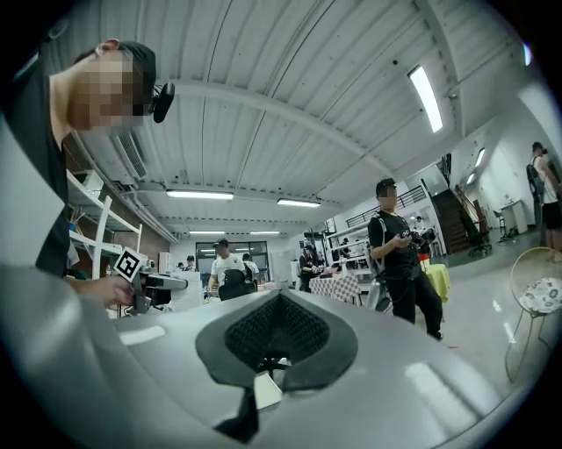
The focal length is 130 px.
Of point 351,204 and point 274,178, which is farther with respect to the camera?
point 351,204

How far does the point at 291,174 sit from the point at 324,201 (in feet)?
5.821

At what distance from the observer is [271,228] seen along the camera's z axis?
4.867 metres

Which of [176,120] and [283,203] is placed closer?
[176,120]

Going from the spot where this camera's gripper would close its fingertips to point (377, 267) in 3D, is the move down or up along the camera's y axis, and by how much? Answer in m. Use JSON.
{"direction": "down", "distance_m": 0.338}

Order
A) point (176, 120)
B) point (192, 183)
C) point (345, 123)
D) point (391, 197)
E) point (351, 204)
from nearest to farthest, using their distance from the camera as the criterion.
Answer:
point (391, 197)
point (176, 120)
point (345, 123)
point (192, 183)
point (351, 204)

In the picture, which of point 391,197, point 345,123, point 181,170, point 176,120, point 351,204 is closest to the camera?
point 391,197

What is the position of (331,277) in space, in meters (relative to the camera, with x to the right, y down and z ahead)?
(1.015, 1.069, 2.458)

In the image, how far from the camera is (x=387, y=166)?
2470 mm

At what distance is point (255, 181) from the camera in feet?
8.651

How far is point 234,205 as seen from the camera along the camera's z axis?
345.7 cm

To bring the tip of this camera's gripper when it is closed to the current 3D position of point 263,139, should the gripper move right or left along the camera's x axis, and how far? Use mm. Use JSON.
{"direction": "left", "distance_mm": 242}

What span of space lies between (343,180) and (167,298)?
353.1 centimetres

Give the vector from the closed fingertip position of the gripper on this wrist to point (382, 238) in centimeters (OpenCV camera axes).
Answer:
(83.8, 6.6, 81.9)

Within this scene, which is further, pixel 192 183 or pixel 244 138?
pixel 192 183

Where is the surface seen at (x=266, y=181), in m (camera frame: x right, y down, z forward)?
(-0.305, -0.903, 2.717)

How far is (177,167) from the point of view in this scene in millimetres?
1848

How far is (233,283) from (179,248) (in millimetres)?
4490

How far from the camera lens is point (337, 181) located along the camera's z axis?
9.914 feet

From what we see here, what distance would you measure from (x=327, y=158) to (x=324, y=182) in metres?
0.823

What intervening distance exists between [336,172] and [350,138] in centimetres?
91.9

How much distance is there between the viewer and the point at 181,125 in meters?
1.214

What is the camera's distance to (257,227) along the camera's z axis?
4.687 m

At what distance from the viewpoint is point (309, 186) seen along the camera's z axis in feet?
10.148

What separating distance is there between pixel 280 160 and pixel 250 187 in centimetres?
96.2

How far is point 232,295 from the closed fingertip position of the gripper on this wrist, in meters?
1.266

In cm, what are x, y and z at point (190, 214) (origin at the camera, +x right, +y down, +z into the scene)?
(-266.0, -29.9, 347.4)
